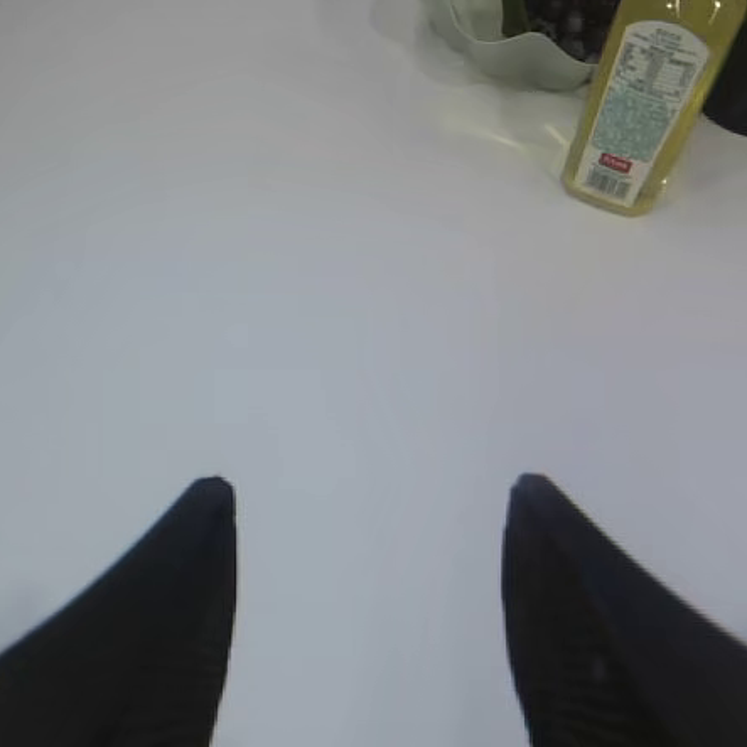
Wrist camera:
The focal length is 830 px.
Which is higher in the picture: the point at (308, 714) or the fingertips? the fingertips
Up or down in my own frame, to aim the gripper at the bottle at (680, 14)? up
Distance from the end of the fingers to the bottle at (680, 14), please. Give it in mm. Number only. 380
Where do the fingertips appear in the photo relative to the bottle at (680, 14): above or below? below
